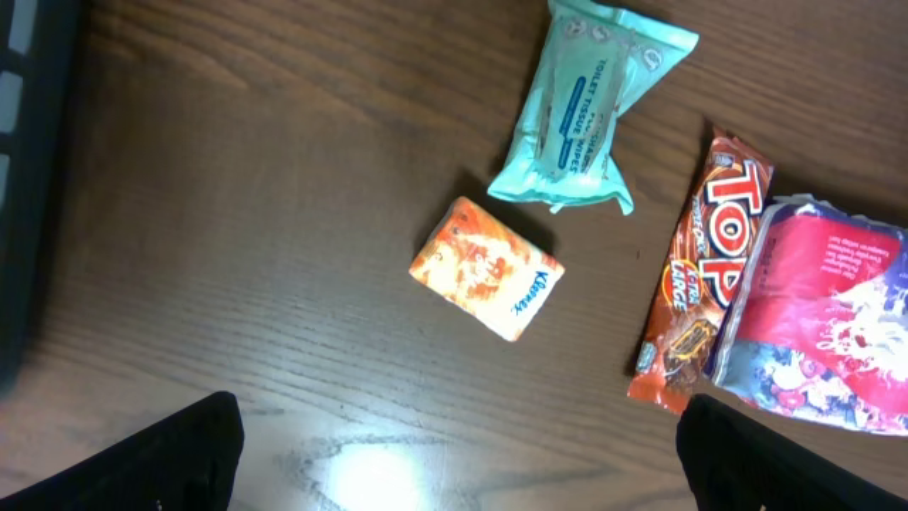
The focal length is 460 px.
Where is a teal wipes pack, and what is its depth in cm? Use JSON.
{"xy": [585, 105], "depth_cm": 24.3}
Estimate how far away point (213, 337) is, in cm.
27.3
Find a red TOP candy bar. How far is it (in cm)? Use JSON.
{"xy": [704, 270], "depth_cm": 28.6}
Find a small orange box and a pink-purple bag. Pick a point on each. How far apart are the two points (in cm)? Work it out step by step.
Small orange box: at (487, 267), depth ≈ 25.6 cm
Pink-purple bag: at (832, 312), depth ≈ 25.2 cm
Difference in the image plane ≈ 19.2 cm
Depth difference = 25.6 - 25.2 = 0.4 cm
Total distance = sqrt(difference in the image plane^2 + depth difference^2) = sqrt(19.2^2 + 0.4^2) = 19.2 cm
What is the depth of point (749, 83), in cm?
29.8
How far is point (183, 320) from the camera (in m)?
0.27
